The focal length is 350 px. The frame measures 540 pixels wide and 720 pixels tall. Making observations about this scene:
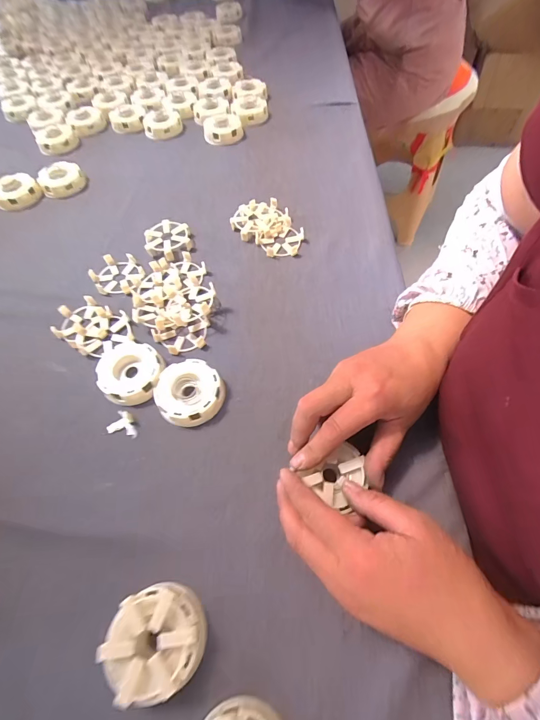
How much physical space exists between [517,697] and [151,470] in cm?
28.8

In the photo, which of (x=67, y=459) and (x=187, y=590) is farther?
(x=67, y=459)

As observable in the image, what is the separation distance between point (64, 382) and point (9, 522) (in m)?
0.139

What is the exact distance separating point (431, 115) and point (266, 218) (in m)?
0.920

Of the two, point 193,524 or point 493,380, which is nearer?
point 493,380

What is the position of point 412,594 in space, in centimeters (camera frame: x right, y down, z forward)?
(8.6, 14.1, 21.0)

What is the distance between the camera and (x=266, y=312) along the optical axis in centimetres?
40.7

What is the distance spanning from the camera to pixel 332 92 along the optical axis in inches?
33.41

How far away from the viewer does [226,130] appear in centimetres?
59.9

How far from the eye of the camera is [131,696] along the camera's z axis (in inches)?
8.78

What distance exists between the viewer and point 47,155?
0.617m

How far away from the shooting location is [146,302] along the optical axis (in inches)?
16.48

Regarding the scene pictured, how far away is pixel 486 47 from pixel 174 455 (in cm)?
189.6

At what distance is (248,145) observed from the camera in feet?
1.956

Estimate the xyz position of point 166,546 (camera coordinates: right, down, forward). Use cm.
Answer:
(-8.6, 15.5, 28.8)

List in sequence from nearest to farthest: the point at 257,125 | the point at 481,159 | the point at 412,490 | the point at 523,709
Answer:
the point at 523,709 < the point at 412,490 < the point at 257,125 < the point at 481,159

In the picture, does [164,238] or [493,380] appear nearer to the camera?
[493,380]

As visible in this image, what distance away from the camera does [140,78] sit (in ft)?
2.393

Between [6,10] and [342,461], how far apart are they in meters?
1.520

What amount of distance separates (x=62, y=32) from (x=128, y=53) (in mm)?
217

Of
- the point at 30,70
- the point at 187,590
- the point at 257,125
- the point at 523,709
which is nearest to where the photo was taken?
the point at 523,709

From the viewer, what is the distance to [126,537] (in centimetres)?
29.0

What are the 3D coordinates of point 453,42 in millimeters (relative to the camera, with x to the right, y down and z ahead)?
(477, -825, 904)
